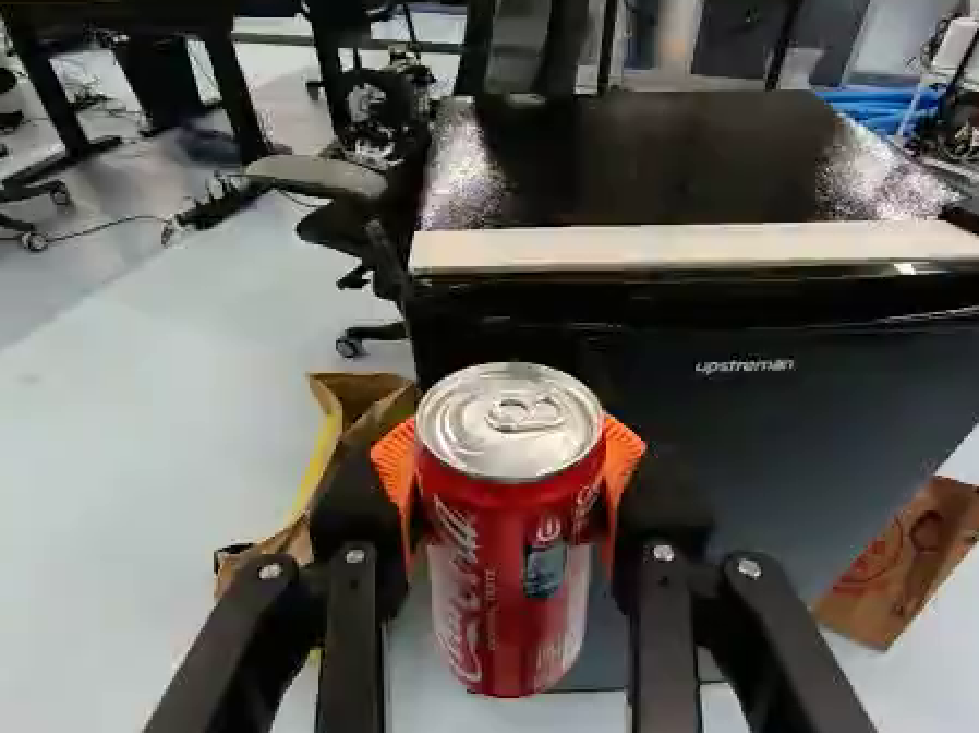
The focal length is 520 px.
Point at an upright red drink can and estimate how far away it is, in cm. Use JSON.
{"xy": [509, 559], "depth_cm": 15.1}
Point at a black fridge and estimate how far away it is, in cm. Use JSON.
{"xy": [757, 428], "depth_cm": 41.8}
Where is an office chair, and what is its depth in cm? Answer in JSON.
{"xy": [530, 3], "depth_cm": 75.9}
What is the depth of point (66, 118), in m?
2.426
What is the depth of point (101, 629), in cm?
91.5
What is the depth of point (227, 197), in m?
2.119
